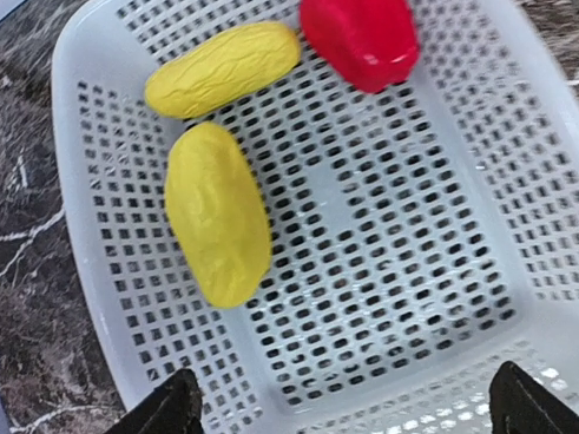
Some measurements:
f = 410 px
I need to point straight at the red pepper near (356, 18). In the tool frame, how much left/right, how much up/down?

0.3 in right, 3.1 in up

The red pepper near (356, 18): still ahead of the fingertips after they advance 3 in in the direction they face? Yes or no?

Yes

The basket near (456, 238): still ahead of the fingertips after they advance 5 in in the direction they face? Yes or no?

Yes

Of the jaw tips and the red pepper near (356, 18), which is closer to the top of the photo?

The red pepper near (356, 18)

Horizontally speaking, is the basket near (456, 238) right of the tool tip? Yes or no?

Yes

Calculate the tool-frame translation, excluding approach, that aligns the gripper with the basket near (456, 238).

3.0 in right, 2.2 in down

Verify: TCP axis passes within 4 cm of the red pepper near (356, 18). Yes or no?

No

